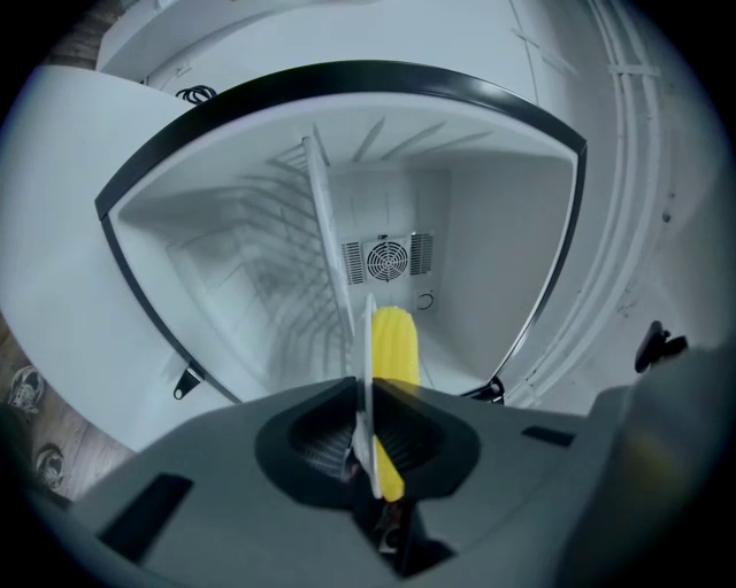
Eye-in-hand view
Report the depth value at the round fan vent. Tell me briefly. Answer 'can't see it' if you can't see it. Estimated at 13.1in.
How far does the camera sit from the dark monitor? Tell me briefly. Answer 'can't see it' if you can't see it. can't see it
